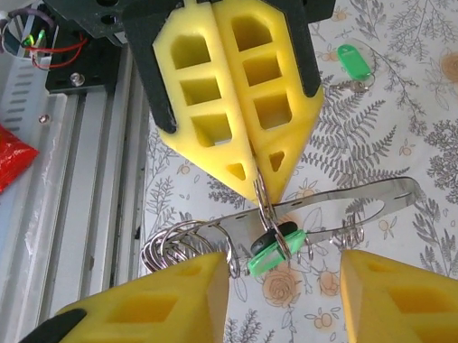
If the green key at (355, 66) were pushed sideways until it fit snugly against the thin straight metal strip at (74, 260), which way would it travel in the photo, left or right?
A: right B: left
B
Supposing the image were spun a quarter turn twice, would the green key at (355, 66) lie to the left or right of the thin straight metal strip?
A: right B: left
B
If you scatter-plot the objects' pixel coordinates on matplotlib's default y-up axes without inverting them, which of the thin straight metal strip or the green key at (355, 66) is plotted higher?
A: the thin straight metal strip B: the green key
A
